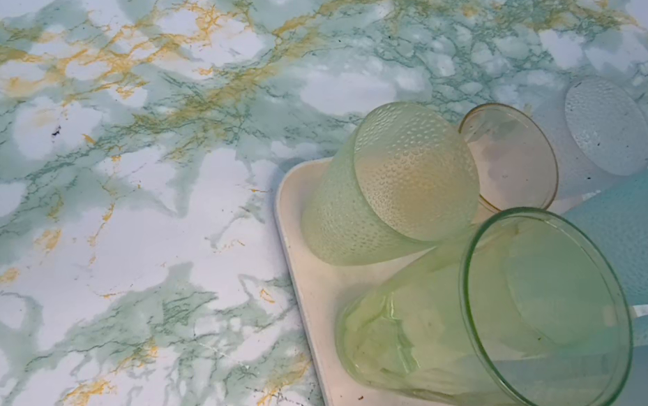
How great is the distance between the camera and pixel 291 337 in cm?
31.4

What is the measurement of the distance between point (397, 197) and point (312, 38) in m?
0.200

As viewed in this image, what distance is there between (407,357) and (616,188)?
0.186 metres

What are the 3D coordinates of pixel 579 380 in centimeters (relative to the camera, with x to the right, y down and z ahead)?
(10.5, 7.3, 22.6)

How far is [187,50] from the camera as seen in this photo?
355mm

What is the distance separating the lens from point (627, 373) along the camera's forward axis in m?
0.221

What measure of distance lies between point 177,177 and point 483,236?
196mm

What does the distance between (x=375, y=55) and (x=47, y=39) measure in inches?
10.40

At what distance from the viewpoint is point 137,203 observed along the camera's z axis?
0.299 meters

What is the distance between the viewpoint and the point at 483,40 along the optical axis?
0.487 m

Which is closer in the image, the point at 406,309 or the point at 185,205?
the point at 406,309

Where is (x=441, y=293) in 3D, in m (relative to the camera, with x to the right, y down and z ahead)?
(0.047, 0.037, 0.214)

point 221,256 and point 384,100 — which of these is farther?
point 384,100

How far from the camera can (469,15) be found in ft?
1.613

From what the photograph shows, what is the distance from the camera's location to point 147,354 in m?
0.270

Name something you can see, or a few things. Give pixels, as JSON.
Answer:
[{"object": "smooth green tumbler", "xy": [482, 319]}]

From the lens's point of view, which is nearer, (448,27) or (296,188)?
(296,188)

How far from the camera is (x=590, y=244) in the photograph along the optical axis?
240mm
